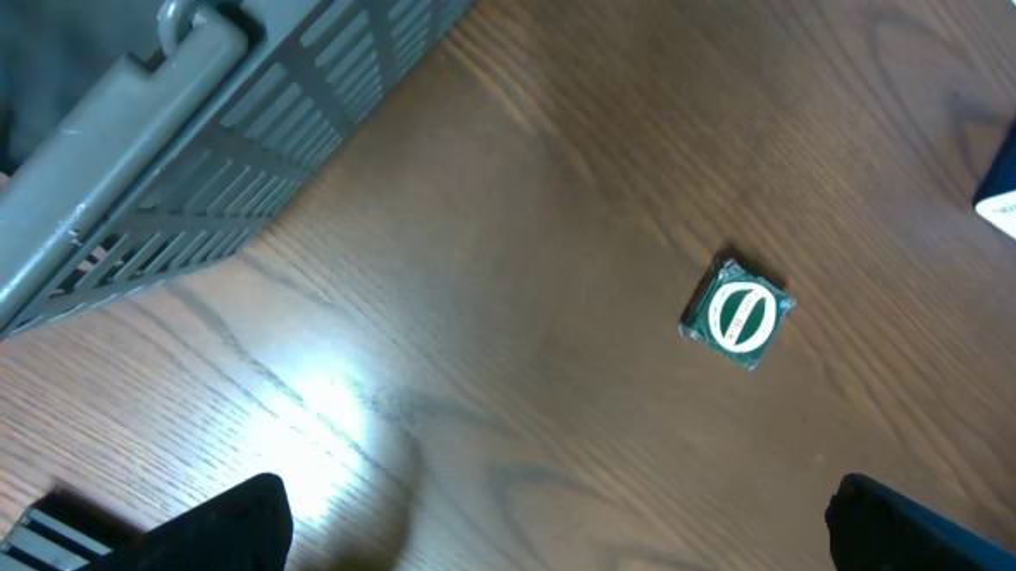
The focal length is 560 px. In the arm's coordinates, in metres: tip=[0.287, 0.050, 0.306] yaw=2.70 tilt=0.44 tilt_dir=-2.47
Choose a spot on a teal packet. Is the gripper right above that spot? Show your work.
Teal packet: pixel (736, 310)
Going straight down, the gripper lands at: (462, 328)
Error right in the picture ≈ 0.198 m
Error up in the picture ≈ 0.015 m
Picture right, in the arm's axes = (cos(yaw), sin(yaw)) = (cos(2.70), sin(2.70)) = (-0.904, 0.427)
Picture up, in the arm's axes = (-sin(yaw), cos(yaw)) = (-0.427, -0.904)
Move = error right * picture right + error up * picture up = 0.198 * (-0.904, 0.427) + 0.015 * (-0.427, -0.904) = (-0.185, 0.071) m
Target = tip + move = (0.287, 0.050) + (-0.185, 0.071) = (0.102, 0.121) m
Length of the move = sqrt((-0.185)^2 + 0.071^2) = 0.198 m
Lined up (within 0.02 m)? 0.198 >= 0.02, so no
